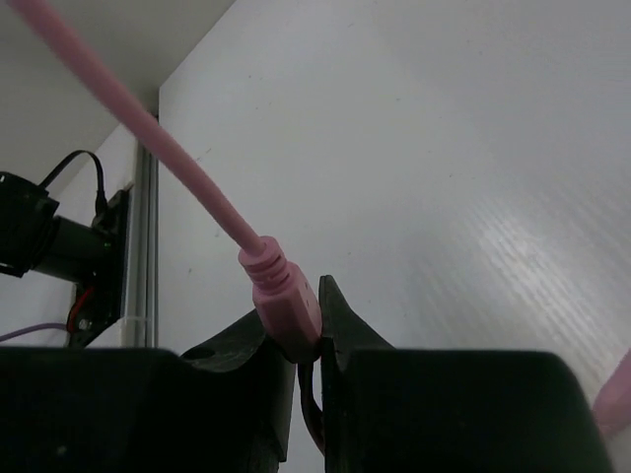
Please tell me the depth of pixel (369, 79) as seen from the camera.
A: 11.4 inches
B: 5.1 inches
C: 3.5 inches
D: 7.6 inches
A: 11.4 inches
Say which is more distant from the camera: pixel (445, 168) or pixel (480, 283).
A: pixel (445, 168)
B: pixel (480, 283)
A: pixel (445, 168)
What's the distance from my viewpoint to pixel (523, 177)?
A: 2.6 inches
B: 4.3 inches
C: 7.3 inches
C: 7.3 inches
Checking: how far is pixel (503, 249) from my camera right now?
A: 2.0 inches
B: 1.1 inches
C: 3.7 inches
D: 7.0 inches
D: 7.0 inches
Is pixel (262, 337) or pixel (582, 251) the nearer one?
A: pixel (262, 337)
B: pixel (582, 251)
A: pixel (262, 337)
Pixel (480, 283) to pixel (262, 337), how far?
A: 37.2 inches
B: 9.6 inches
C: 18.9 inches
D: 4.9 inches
D: 4.9 inches
